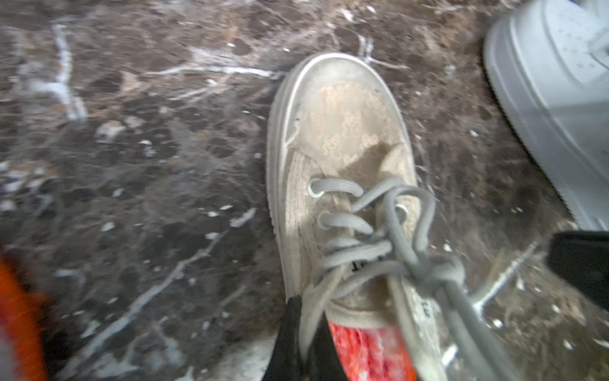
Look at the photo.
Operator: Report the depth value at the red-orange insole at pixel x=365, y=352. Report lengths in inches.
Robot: It's 3.5 inches away.
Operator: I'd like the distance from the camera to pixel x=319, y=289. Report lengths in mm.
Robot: That's 84 millimetres.
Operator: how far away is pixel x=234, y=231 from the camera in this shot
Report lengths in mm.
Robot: It's about 144 millimetres away.
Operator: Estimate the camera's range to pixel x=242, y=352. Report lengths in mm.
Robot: I'd estimate 130 millimetres.
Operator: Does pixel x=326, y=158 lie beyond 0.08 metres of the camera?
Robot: yes
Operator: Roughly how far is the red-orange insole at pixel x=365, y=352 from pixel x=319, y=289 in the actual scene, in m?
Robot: Straight line: 0.033 metres.
